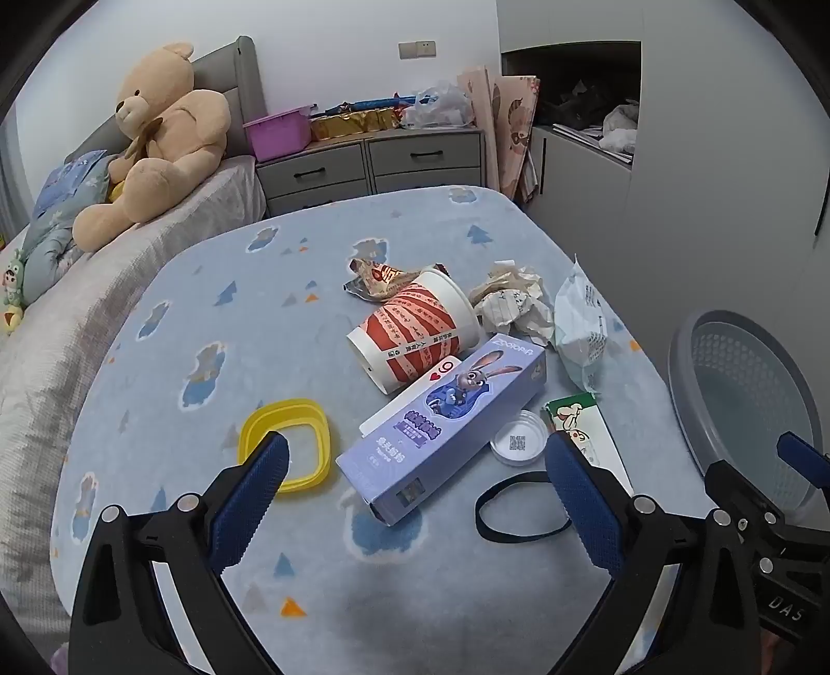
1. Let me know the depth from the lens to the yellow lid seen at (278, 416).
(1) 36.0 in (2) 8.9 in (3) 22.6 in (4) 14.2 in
2
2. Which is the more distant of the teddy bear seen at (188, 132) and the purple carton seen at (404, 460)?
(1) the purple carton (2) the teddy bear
2
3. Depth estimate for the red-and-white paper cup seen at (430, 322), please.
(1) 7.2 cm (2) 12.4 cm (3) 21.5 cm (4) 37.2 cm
3
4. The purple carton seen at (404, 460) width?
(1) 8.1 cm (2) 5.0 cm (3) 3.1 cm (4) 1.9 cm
2
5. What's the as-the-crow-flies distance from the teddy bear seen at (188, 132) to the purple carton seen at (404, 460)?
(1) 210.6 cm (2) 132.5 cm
2
